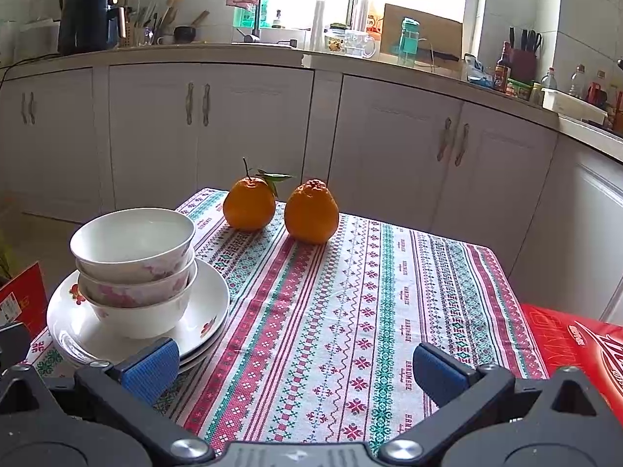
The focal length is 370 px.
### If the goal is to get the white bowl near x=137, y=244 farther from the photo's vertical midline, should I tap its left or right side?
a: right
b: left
a: right

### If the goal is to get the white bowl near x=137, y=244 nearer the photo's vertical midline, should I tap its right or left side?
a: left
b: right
a: left

